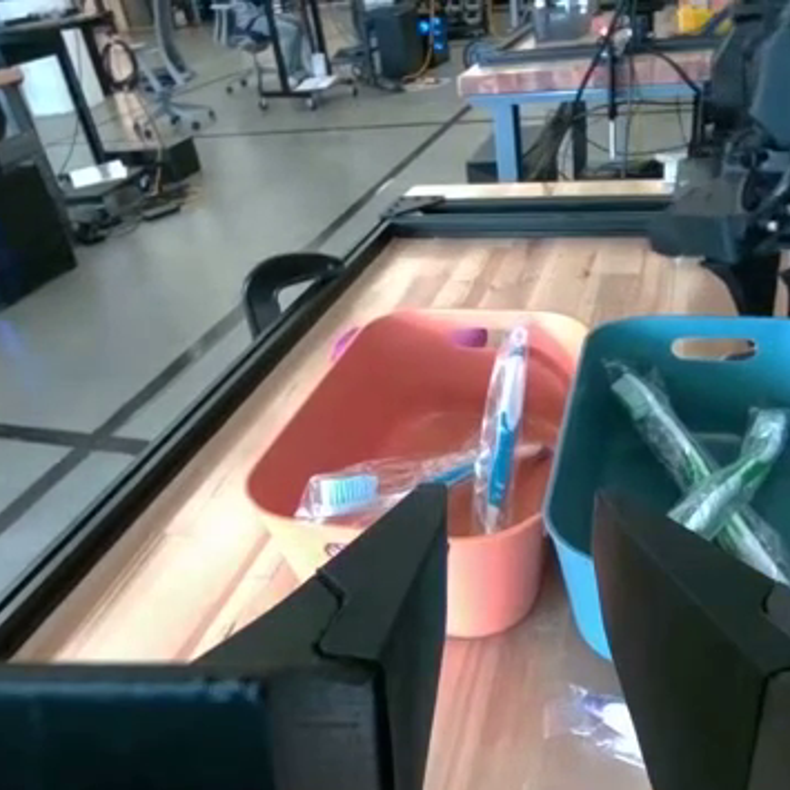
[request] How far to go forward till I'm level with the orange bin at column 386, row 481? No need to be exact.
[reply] 22 centimeters
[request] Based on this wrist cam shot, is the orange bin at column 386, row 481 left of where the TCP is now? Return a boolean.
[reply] true
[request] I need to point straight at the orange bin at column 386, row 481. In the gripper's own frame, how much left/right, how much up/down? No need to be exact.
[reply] left 4 centimeters, down 10 centimeters
